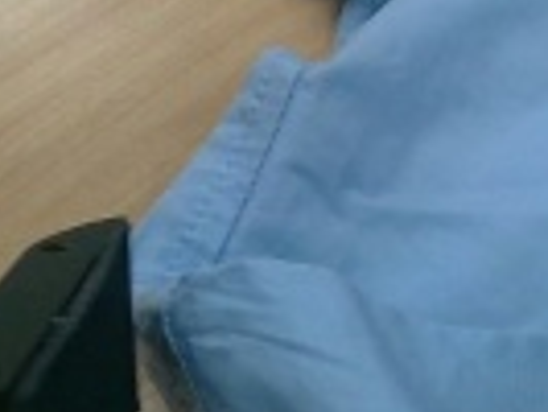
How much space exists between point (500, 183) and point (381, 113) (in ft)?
0.070

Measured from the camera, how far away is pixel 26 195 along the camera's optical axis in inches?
5.76

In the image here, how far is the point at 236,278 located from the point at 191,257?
0.040 m

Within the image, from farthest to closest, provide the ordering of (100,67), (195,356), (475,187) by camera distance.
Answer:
(100,67) > (475,187) > (195,356)

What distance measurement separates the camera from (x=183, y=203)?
12.9 cm

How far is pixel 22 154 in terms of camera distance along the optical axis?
0.150 meters

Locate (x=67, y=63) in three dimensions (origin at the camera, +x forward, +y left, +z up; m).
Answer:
(0.160, 0.036, 0.025)

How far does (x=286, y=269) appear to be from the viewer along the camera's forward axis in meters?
0.085

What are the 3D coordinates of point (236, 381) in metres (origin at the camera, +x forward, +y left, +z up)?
(0.086, 0.003, -0.017)

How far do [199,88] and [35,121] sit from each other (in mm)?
28

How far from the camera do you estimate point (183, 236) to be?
0.126m

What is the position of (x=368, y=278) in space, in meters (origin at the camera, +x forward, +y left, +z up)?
(0.129, -0.014, -0.010)

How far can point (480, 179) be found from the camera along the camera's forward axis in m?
0.136

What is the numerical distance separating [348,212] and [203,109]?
0.117ft

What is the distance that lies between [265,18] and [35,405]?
0.109m

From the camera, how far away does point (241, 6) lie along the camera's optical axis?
0.541 ft

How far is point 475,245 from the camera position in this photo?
5.14 inches

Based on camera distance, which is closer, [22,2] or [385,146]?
[385,146]

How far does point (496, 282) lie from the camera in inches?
5.02

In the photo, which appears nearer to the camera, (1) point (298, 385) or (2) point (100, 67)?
(1) point (298, 385)

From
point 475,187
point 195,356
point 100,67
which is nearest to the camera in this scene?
point 195,356

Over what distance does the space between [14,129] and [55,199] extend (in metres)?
0.016
